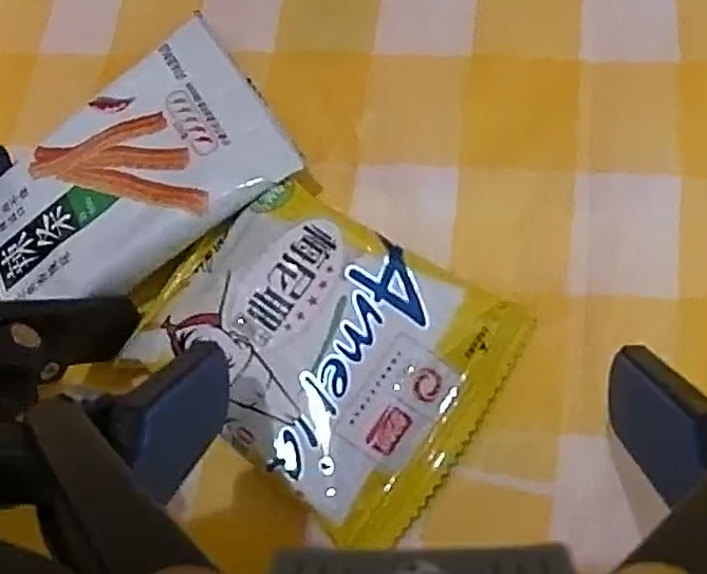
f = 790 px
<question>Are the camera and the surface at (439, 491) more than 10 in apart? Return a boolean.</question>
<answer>false</answer>
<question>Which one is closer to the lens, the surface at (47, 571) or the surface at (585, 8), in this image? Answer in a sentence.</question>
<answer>Checking the surface at (47, 571) against the surface at (585, 8), the one with less depth is the surface at (47, 571).</answer>
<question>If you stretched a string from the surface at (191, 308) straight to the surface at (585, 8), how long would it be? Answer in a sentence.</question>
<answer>Measured point to point, the surface at (191, 308) and the surface at (585, 8) are 5.1 in apart.</answer>
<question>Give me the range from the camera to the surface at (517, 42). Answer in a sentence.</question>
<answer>In this image, the depth of the surface at (517, 42) is roughly 7.9 in.</answer>
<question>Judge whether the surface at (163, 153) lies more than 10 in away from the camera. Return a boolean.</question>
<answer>false</answer>
